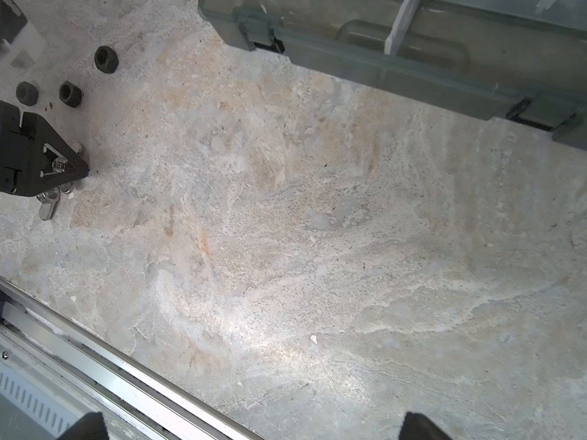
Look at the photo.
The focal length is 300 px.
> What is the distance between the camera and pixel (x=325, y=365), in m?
0.251m
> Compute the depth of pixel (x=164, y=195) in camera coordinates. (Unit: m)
0.294m
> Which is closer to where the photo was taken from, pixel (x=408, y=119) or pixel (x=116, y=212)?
pixel (x=408, y=119)
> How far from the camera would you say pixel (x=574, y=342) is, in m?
0.222m
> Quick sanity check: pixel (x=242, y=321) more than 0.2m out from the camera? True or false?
true
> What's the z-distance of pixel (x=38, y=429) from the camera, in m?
0.302m
